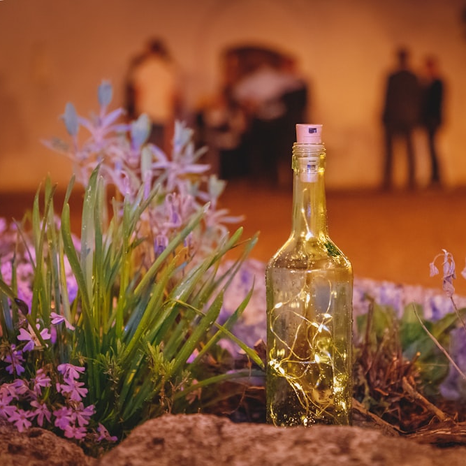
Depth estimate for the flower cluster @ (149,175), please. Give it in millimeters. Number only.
1295
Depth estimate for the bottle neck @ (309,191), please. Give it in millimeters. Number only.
1103
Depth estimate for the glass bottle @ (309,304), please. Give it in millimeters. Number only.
1136
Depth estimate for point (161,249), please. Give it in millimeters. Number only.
1245
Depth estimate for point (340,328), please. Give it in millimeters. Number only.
1134
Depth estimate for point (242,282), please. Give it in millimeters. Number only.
1527
